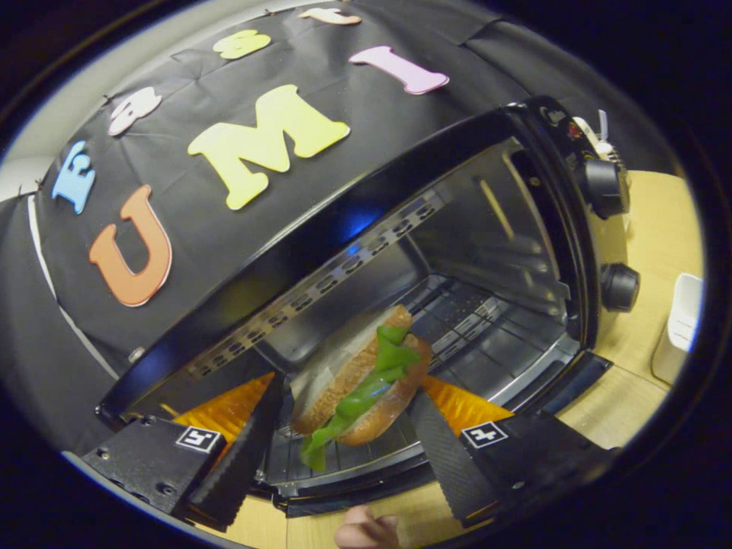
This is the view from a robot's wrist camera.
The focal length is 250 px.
[request] Work out how far the point at (136, 268) is from the camera's viewpoint. Roughly is fine. Reply in plain English.
[reply] Its depth is about 18 inches.
[request] how far behind the point at (440, 451), depth-wise, is the point at (479, 325)? Roughly is fine. Reply in plain English.
[reply] Estimated 5 inches.
[request] Which would the camera see as farther away: the point at (291, 230) or the point at (144, 215)? Reply in plain English.
[reply] The point at (144, 215) is deeper.
[request] In the actual world, the point at (144, 215) is how far from the point at (136, 268)? Roughly is fine. Reply in plain English.
[reply] Around 7 inches.
